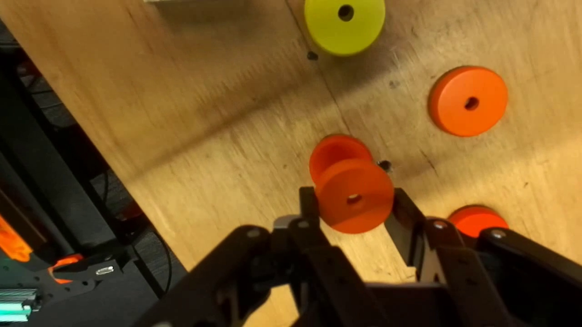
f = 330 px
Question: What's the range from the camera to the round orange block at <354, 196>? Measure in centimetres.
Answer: Approx. 15.6 cm

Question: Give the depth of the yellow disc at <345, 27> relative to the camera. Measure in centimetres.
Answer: Approx. 15.5 cm

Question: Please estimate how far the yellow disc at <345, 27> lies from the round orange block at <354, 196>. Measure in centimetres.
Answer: Approx. 7.9 cm

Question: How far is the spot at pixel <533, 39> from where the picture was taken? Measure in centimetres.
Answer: Approx. 17.0 cm

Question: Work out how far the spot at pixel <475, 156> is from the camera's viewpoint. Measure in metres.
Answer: Approx. 0.193 m

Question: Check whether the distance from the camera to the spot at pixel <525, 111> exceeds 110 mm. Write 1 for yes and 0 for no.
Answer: 1

